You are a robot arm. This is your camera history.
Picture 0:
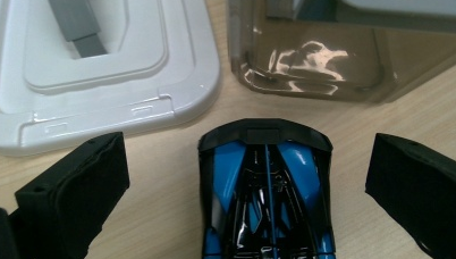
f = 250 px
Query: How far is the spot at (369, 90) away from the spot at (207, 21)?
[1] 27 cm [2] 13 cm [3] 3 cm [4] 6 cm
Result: [2]
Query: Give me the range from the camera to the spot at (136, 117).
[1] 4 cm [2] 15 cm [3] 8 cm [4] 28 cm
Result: [2]
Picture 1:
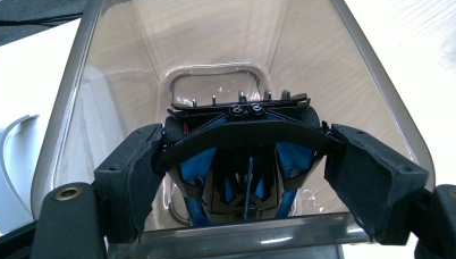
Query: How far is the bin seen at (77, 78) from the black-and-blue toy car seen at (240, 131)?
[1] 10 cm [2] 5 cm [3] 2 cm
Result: [1]
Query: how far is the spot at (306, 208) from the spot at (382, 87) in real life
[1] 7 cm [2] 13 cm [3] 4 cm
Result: [2]
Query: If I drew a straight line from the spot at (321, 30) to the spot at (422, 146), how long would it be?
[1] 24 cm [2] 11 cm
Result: [2]
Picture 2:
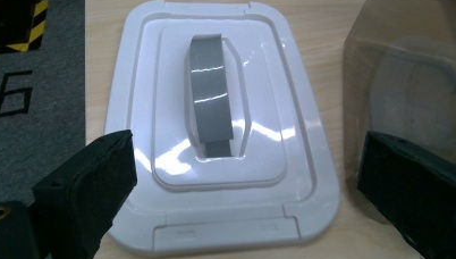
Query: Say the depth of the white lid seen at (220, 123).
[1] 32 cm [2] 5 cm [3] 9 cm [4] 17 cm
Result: [4]
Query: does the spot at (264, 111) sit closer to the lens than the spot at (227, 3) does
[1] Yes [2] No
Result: [1]
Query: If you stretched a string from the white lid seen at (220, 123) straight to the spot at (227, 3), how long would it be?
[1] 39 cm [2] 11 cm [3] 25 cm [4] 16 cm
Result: [4]
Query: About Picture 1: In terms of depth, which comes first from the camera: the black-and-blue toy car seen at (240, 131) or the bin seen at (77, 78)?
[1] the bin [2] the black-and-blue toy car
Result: [2]
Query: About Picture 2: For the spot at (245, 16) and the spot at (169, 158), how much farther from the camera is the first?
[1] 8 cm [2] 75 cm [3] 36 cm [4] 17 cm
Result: [1]
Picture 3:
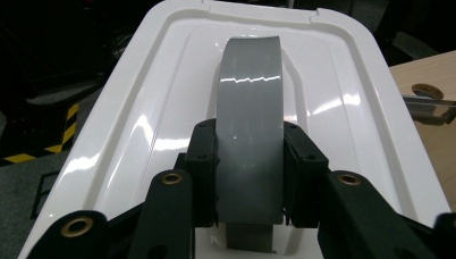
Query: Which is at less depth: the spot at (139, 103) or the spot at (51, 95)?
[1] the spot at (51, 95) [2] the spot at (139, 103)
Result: [2]
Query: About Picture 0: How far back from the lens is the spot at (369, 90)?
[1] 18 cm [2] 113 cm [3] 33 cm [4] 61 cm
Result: [1]
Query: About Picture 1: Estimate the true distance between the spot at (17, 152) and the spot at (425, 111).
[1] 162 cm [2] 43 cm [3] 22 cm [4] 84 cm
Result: [2]
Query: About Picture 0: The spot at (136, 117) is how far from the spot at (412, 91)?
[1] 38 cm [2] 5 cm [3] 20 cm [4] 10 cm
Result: [3]
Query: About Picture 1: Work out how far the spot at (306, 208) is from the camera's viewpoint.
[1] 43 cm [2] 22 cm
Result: [2]
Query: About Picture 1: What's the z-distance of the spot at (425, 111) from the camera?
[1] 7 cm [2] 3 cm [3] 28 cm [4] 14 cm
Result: [3]
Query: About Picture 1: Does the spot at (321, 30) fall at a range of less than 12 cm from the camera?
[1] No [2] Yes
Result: [1]
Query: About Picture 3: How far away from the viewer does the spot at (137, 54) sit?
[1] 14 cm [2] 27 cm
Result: [1]
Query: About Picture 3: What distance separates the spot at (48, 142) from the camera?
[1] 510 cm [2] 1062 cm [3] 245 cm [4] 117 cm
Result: [4]
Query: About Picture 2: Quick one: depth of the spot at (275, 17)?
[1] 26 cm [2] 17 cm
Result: [1]
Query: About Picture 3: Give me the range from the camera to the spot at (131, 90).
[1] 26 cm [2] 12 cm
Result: [2]
